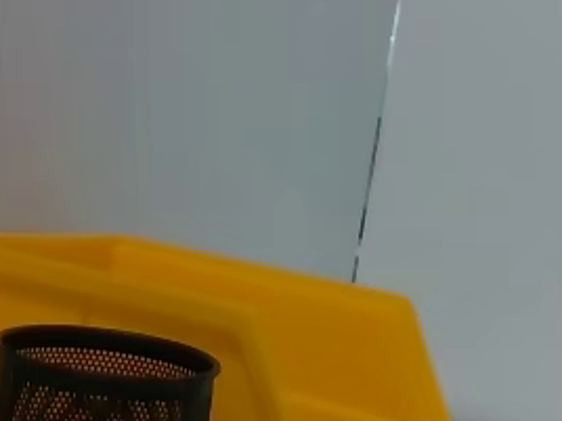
[request] I want the one farther from the camera, the surface at column 544, row 365 or the surface at column 166, row 250. Answer in a sentence.
[reply] Ranking the surface at column 544, row 365 and the surface at column 166, row 250 by depth, the farther comes out as the surface at column 544, row 365.
[request] By what amount is the surface at column 156, row 143 deeper than the surface at column 114, row 340? Answer in a sentence.
[reply] The surface at column 156, row 143 is more remote from the camera than the surface at column 114, row 340 by 10.0 in.
[request] For the surface at column 443, row 112 and the surface at column 244, row 68, whose distance to the camera is larger? Answer in a sentence.
[reply] Out of the surface at column 443, row 112 and the surface at column 244, row 68, the one further from the camera is the surface at column 443, row 112.
[request] How much is the distance from the surface at column 166, row 250 to the surface at column 156, row 143? Answer in a sentence.
[reply] A string stretched from the surface at column 166, row 250 to the surface at column 156, row 143 would measure 3.7 in.
[request] Measure the surface at column 443, row 112 to the surface at column 244, row 68, straight line. Answer in a sentence.
[reply] The distance from the surface at column 443, row 112 to the surface at column 244, row 68 is 7.7 in.
[request] What's the range from the camera to the surface at column 512, row 28? Answer in a sentence.
[reply] The camera sees the surface at column 512, row 28 at a depth of 36.3 in.
[request] Distance, the surface at column 544, row 365 to the surface at column 512, row 28? Answer in a sentence.
[reply] From the surface at column 544, row 365 to the surface at column 512, row 28 it is 9.4 in.
